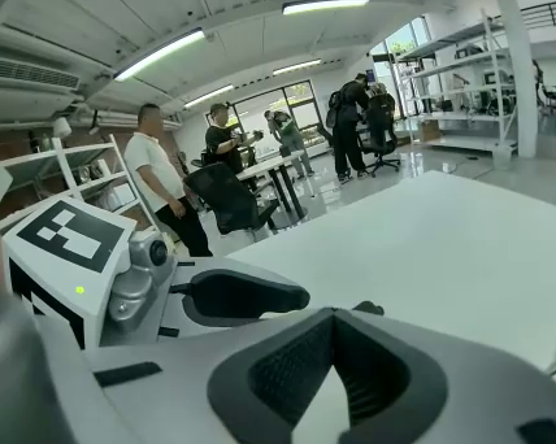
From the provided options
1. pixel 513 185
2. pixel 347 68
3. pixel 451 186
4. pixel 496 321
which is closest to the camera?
pixel 496 321

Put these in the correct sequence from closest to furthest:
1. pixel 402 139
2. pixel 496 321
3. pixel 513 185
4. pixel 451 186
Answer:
pixel 496 321 < pixel 451 186 < pixel 513 185 < pixel 402 139

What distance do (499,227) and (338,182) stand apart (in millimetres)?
2917

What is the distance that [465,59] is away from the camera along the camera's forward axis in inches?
49.31

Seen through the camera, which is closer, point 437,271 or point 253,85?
point 437,271

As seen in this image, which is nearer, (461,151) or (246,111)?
(461,151)

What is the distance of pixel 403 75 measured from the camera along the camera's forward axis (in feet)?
8.30

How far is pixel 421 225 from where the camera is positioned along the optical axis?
0.886 feet

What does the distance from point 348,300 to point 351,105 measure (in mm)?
2736

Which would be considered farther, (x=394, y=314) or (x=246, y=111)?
(x=246, y=111)

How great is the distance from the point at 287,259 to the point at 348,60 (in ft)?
20.09

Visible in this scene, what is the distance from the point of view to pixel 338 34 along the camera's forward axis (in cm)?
301.1

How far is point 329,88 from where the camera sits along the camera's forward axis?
454.2cm

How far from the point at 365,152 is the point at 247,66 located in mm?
3167

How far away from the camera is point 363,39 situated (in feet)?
10.41

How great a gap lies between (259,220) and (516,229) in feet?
5.05

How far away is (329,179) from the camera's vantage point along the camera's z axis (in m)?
3.23

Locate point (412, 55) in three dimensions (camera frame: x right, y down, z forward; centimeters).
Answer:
(213.5, -298.7, 222.8)

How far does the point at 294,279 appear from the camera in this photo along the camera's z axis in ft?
1.01

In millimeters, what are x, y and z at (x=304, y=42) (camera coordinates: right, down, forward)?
(311, -3730, 3216)

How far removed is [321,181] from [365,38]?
3.67 meters

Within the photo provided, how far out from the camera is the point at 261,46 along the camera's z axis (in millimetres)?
3080

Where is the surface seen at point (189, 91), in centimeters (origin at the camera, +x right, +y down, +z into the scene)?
(-204.9, -271.6, 379.3)
